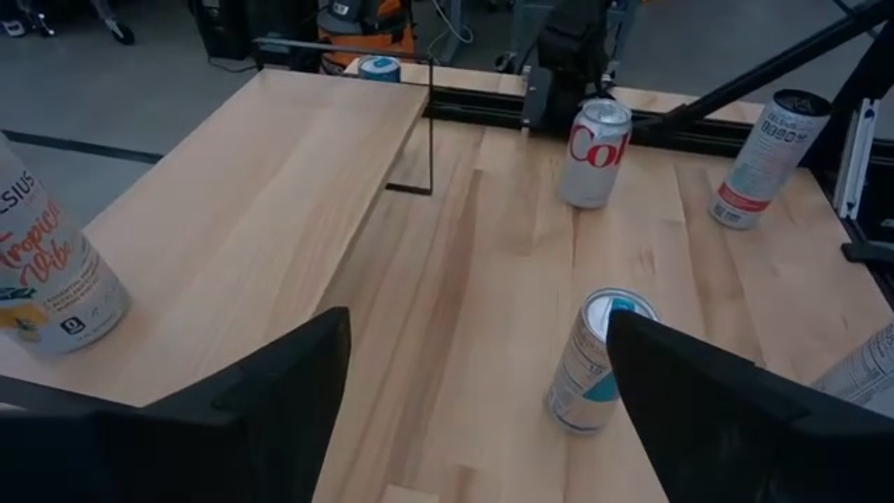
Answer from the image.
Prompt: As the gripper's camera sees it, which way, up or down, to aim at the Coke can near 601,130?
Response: Up

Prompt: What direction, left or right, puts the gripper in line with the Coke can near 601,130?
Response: Right

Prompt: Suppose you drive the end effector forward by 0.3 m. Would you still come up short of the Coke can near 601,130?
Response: Yes

